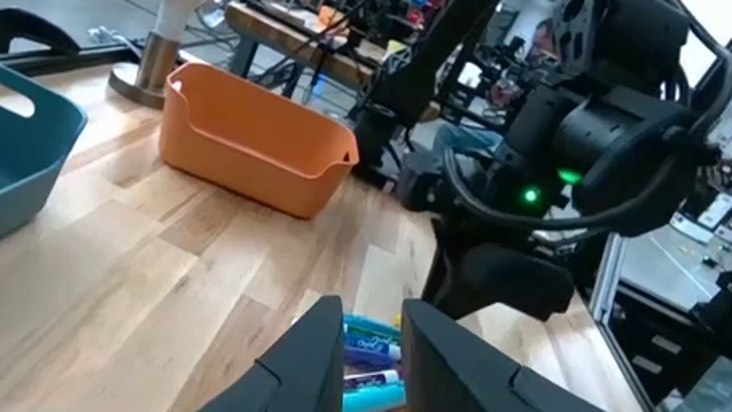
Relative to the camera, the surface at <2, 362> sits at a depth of 24.7 cm.
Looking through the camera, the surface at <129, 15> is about 435.8 cm away.
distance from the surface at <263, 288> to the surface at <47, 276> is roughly 15.5 cm
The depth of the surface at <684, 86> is 35.6 cm.
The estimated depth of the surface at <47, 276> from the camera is 31.3 cm.
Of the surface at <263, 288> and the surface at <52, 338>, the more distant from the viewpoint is the surface at <263, 288>.
